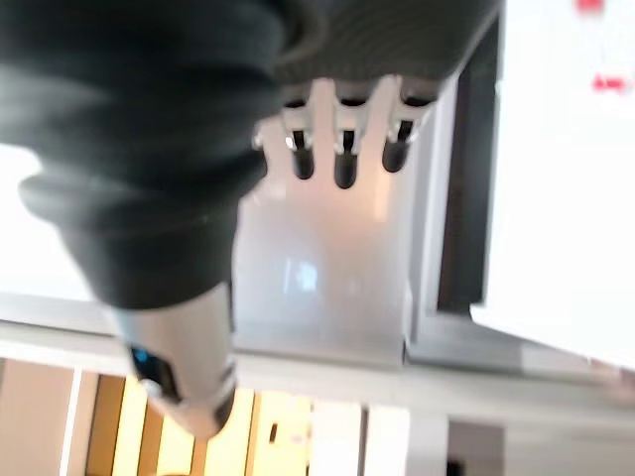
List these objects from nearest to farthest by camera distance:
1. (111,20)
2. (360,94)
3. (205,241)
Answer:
(111,20) < (205,241) < (360,94)

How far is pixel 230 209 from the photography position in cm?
6.1

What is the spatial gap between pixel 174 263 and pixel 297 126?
115 millimetres

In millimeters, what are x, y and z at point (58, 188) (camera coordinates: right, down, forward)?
(-40, -10, 51)

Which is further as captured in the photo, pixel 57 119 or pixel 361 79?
pixel 361 79

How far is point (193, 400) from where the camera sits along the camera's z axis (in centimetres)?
9.1

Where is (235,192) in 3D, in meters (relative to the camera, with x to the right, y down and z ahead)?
(-0.013, -0.011, 0.059)

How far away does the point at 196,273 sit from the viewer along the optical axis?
65 millimetres

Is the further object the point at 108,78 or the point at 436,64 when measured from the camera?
the point at 436,64

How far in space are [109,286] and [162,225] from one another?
0.063 feet

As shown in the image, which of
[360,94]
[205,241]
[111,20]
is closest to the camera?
[111,20]

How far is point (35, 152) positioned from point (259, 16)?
1.56 inches

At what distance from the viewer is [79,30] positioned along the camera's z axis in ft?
0.13

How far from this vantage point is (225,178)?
57 millimetres

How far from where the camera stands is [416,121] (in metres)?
0.15

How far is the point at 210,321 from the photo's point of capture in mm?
76

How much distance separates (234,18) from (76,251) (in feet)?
0.16

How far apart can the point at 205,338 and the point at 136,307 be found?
1.9 centimetres

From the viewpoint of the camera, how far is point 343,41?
0.06m

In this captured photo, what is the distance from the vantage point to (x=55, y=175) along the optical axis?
0.05 meters

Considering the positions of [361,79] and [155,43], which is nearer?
[155,43]

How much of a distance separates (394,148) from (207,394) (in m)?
0.15

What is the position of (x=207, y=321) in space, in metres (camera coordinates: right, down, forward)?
(-0.023, 0.017, 0.075)
